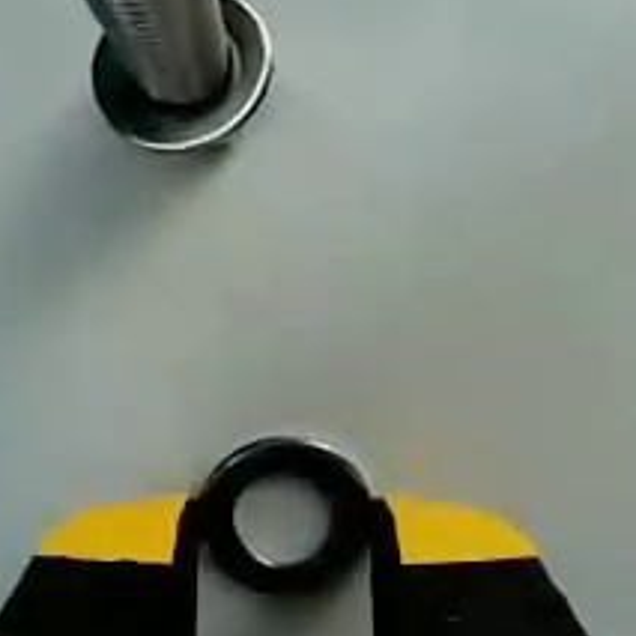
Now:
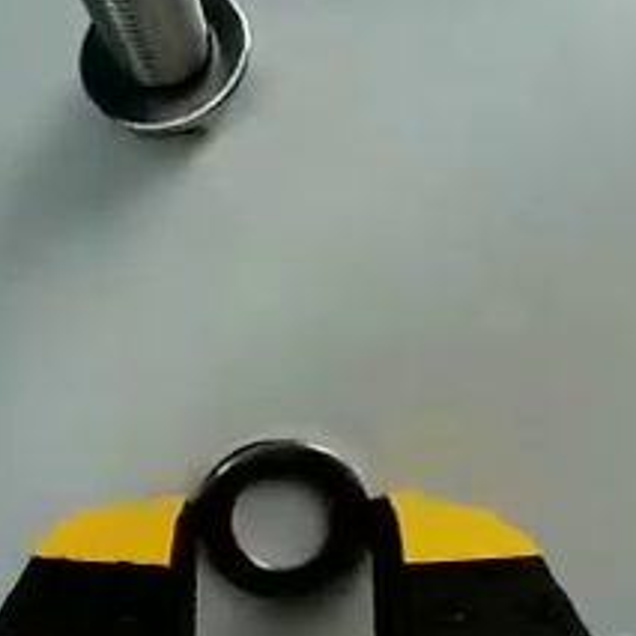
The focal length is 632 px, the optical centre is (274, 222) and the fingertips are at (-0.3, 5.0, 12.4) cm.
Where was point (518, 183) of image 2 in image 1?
[539, 192]
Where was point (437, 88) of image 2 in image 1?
[459, 96]
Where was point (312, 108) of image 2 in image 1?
[330, 116]
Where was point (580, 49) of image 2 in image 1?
[601, 53]
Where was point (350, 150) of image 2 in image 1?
[374, 162]
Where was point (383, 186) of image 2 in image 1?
[408, 198]
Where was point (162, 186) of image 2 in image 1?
[179, 200]
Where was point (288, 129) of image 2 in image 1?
[307, 139]
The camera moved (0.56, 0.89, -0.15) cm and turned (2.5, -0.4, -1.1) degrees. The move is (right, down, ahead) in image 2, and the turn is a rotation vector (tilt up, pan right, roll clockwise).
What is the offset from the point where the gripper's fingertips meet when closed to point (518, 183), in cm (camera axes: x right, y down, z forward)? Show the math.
In image 1: (539, 192)
Lens distortion: large, but it mostly cancels out here
Corrected for the turn = (539, 192) rotated by (-2.5, 0.4, 1.1) degrees = (544, 225)
Shift in y = 225 − 183 = 42 px
Pixels from centre = 225 − 222 = 3 px
Depth = (focal length × move down − pixels from centre × move ahead) / shift = (632 × 0.89 − 3 × (-0.15)) / 42 = (562.48 − (-0.45)) / 42 = 562.93 / 42 = 13.4 cm
Right of the camera ≈ 5.4 cm
Down from the camera ≈ -0.9 cm
From the fingertips = (right, down, depth) − fingertips = (5.4, -0.9, 13.4) − (-0.3, 5.0, 12.4) = (5.7, -5.9, 1.0) cm
Would closing now pinch that exact spot? no
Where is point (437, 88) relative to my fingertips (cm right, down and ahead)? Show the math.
In image 1: (459, 96)
Lens distortion: small
Corrected for the turn = (459, 96) rotated by (-2.5, 0.4, 1.1) degrees = (464, 128)
Shift in y = 128 − 88 = 40 px
Pixels from centre = 128 − 222 = -94 px
Depth = (focal length × move down − pixels from centre × move ahead) / shift = (632 × 0.89 − (-94) × (-0.15)) / 40 = (562.48 − 14.1) / 40 = 548.38 / 40 = 13.7 cm
Right of the camera ≈ 3.7 cm
Down from the camera ≈ -3.0 cm
From the fingertips = (right, down, depth) − fingertips = (3.7, -3.0, 13.7) − (-0.3, 5.0, 12.4) = (4.0, -8.0, 1.3) cm
Would closing now pinch that exact spot? no
